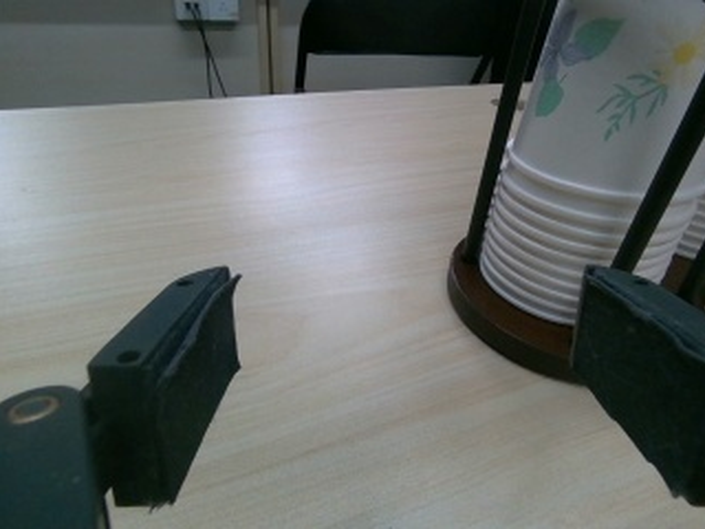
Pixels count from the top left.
How far does the point at <413, 76> lie from the point of view of this shot?
The camera is 62.8 inches from the point at <413, 76>.
which one closer to camera, the point at <556, 47> or the point at <340, 285>?
The point at <556, 47> is closest.
Calculate the distance from the point at <283, 73> to the point at <340, 285>.
They're about 56.3 inches apart.
Give the depth of the point at <554, 446> relative to the camera.
The depth is 6.1 inches.
Report the depth value at the point at <76, 344>.
The camera is 7.2 inches from the point at <76, 344>.
Is the point at <283, 73> nearer the camera than the point at <569, 192> is? (yes/no)
No
